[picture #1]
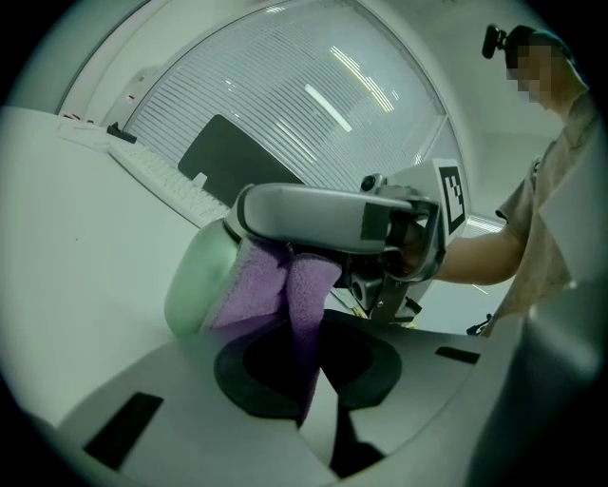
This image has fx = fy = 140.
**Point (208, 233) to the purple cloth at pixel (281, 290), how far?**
2.4 inches

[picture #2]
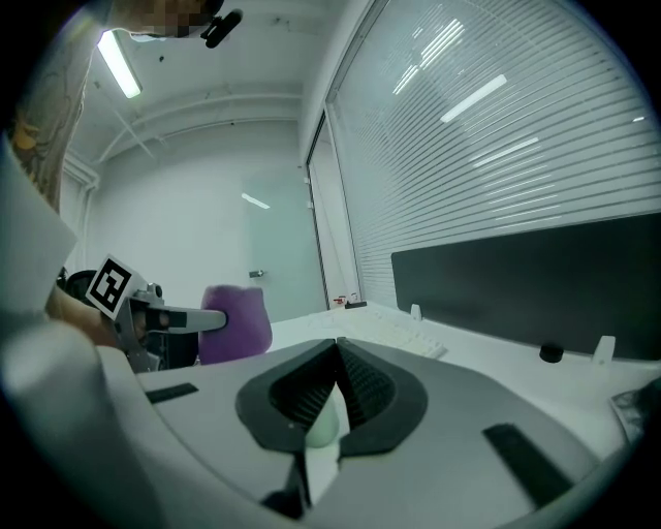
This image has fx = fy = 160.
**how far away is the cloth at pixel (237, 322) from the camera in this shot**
7.5 inches

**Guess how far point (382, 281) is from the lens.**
30.2 inches

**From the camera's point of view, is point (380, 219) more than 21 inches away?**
Yep

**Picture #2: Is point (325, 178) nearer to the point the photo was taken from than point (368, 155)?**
Nope

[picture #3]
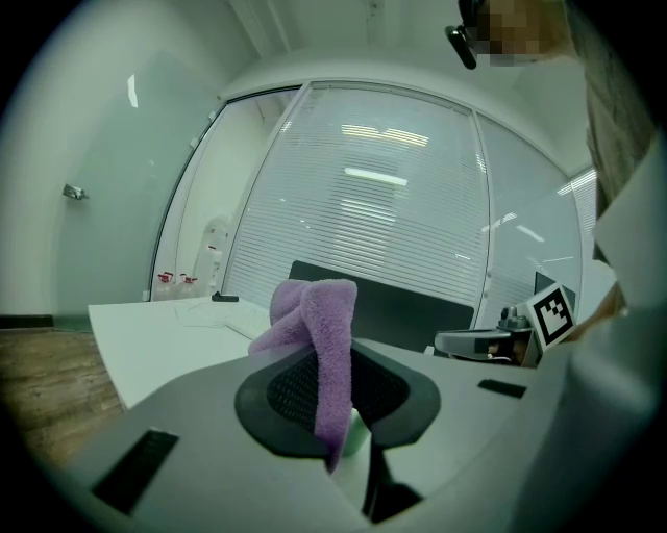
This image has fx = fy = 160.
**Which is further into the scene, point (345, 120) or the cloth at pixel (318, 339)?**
Point (345, 120)

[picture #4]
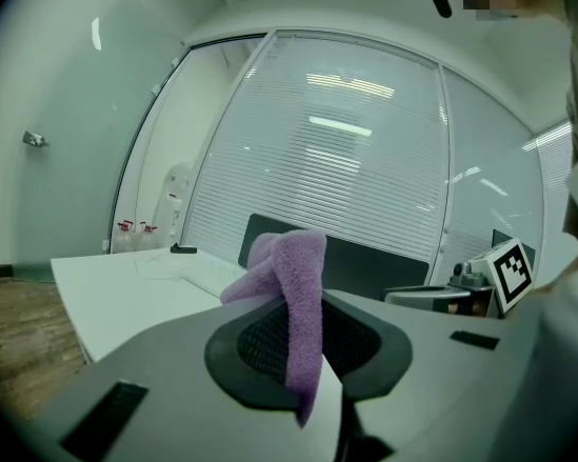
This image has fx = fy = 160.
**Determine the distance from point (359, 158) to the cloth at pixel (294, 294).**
28.5 inches

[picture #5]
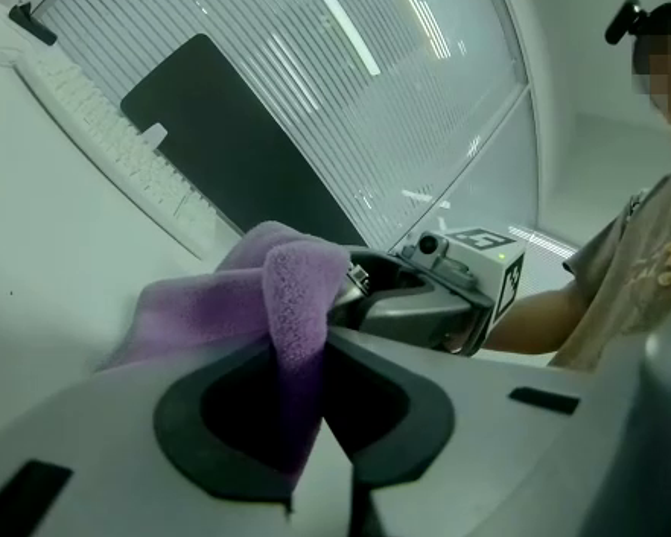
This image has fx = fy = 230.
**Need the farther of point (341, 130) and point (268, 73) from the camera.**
Point (341, 130)

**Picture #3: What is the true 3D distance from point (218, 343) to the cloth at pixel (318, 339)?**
15.5 inches

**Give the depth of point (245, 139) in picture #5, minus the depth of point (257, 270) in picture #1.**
13.2 inches

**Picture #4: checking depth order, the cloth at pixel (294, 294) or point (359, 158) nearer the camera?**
The cloth at pixel (294, 294)

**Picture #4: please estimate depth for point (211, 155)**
29.8 inches

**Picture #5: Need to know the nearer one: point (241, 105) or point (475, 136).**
Point (241, 105)

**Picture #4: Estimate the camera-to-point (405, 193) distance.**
23.5 inches

